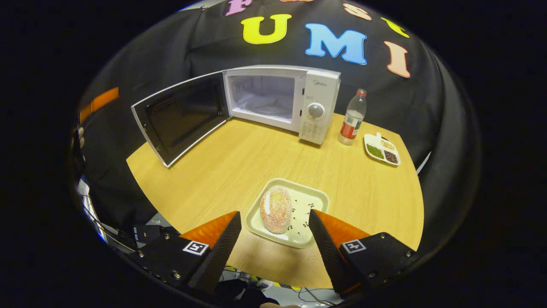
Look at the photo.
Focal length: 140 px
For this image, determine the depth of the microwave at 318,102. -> 12.6 in.
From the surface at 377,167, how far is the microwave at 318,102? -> 11.3 in.
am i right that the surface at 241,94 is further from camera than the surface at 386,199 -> Yes.
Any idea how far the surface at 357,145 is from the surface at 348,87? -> 16.4 in.
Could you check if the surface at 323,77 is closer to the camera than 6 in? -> No.
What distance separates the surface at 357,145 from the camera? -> 16.5 in.
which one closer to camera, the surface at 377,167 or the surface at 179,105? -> The surface at 179,105.
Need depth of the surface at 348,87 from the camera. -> 22.2 in.
